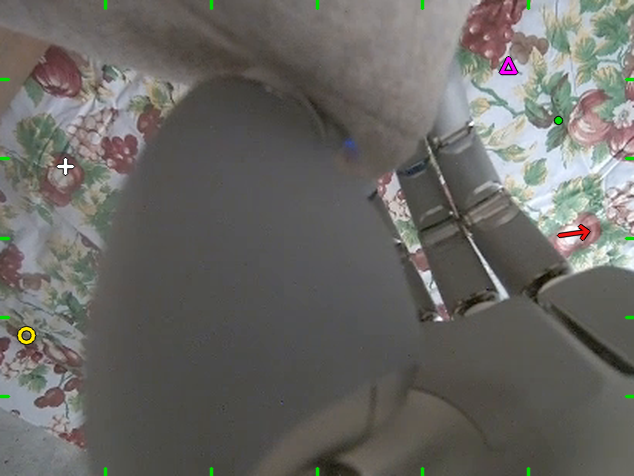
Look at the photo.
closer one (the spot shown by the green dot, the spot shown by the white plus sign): spot shown by the green dot
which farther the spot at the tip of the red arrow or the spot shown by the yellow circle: spot shown by the yellow circle
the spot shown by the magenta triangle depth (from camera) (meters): 0.426
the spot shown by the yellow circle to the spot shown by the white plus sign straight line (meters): 0.375
